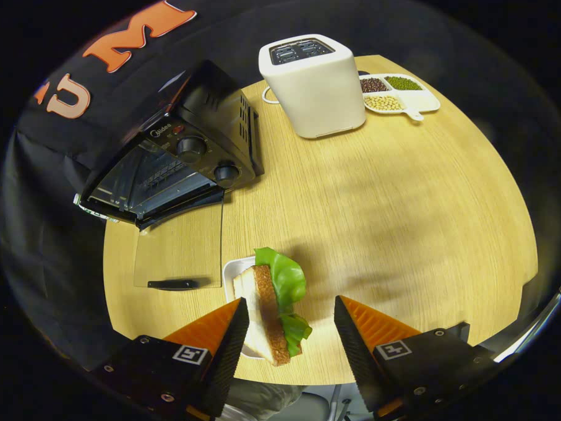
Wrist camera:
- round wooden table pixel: (410, 223)
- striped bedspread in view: NO.
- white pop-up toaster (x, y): (314, 87)
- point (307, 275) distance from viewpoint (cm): 24.4
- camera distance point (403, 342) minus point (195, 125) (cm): -13.2
